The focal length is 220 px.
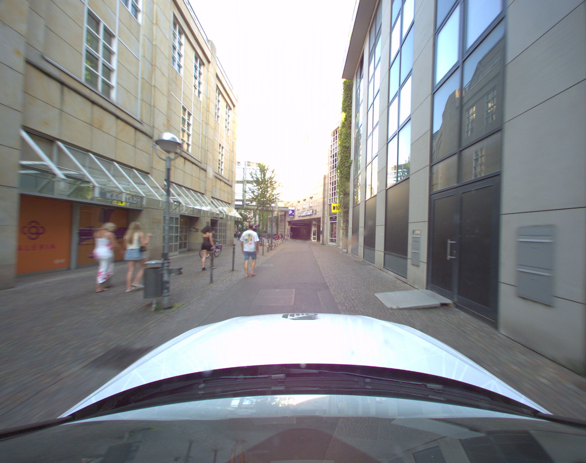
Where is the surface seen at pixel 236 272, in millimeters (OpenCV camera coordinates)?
(-2341, 1609, 8484)

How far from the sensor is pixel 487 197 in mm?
3649

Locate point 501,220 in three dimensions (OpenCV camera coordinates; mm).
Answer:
(3068, -149, 3297)

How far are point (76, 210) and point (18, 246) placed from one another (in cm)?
259

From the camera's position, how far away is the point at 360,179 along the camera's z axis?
12.5 m

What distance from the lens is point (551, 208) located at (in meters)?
2.64

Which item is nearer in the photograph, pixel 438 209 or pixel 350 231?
pixel 438 209

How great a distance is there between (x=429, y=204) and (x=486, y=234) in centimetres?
187

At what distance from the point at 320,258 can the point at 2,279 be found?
11032 mm

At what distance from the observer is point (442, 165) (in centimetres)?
531

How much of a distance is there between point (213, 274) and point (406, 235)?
6.52 metres

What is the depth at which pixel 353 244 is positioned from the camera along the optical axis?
14.2 metres

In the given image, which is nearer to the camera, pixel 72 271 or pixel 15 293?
pixel 15 293

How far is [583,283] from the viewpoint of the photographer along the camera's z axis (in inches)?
91.8

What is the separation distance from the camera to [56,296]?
15.9 feet

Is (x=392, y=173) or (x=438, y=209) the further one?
(x=392, y=173)

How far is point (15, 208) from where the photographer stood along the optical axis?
16.9ft

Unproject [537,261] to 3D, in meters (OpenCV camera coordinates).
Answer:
(3.04, 0.38, 2.77)

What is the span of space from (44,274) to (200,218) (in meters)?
8.66

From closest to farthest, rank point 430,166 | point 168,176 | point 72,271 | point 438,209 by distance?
point 168,176, point 438,209, point 430,166, point 72,271

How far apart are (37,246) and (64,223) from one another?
3.23 feet

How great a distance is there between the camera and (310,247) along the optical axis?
20443 millimetres

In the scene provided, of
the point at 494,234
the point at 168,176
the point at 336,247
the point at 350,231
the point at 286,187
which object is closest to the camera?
the point at 494,234
